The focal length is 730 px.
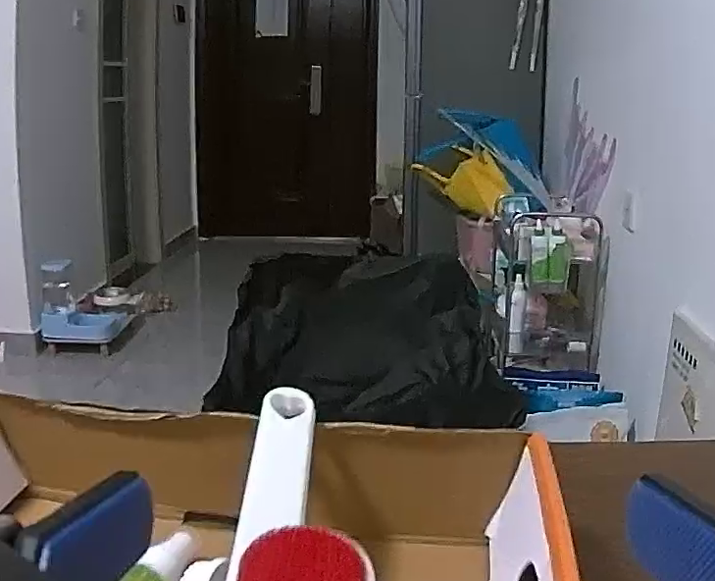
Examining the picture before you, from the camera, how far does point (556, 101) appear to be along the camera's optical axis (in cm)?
253.5

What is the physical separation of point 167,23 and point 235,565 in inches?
165.64

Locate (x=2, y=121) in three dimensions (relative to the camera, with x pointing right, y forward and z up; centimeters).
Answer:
(-131.5, 243.0, 62.7)

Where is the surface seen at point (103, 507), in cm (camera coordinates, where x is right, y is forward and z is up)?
(-4.2, 11.1, -3.5)

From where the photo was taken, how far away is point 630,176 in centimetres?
166.2

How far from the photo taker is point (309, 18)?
4348mm

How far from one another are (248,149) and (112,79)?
126.6 centimetres

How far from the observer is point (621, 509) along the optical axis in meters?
0.403

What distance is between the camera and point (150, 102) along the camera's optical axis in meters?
3.807

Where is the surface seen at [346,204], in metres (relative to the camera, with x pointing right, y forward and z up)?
(-0.070, 4.658, 0.547)

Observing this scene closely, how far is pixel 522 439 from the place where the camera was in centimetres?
35.5

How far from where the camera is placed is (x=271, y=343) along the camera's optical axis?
140.8 centimetres

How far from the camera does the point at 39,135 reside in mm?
2645

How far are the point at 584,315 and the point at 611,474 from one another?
1500 mm

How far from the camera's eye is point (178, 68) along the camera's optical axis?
167.31 inches

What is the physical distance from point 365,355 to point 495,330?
635 millimetres

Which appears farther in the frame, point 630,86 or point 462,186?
point 462,186

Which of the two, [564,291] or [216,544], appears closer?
[216,544]

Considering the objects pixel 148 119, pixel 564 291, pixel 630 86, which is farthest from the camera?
pixel 148 119

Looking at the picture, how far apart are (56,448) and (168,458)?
7.3 cm

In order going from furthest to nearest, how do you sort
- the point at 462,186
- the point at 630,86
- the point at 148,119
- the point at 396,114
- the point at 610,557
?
the point at 396,114 > the point at 148,119 > the point at 462,186 > the point at 630,86 > the point at 610,557

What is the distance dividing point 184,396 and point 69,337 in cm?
66.5

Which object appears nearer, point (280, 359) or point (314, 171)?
point (280, 359)
